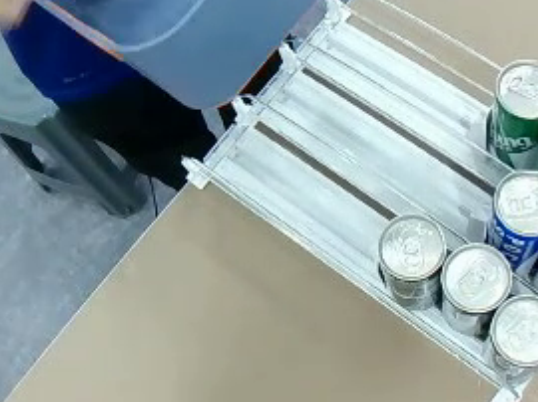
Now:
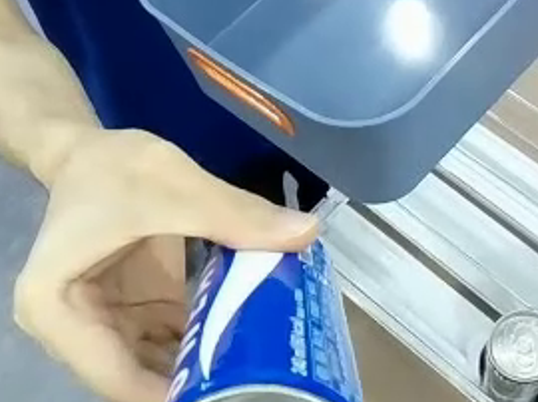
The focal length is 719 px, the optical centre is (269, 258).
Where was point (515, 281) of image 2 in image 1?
[412, 186]
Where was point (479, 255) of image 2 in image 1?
[379, 165]
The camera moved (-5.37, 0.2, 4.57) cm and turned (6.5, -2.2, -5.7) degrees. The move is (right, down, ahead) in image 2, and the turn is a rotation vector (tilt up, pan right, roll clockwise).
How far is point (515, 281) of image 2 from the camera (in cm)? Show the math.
Same point in image 1: (412, 186)
Lens distortion: too large to triangulate
Depth by eye ≈ 60.8 cm
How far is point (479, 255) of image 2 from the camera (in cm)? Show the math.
Same point in image 1: (379, 165)
Lens distortion: too large to triangulate
Depth by eye ≈ 62.4 cm
